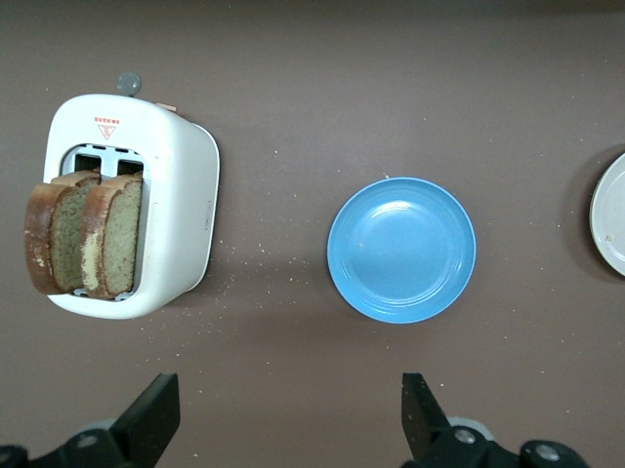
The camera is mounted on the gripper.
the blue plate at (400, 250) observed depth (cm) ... 52.4
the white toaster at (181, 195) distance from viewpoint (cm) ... 38.2
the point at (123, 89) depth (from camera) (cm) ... 37.2
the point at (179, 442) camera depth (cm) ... 56.1
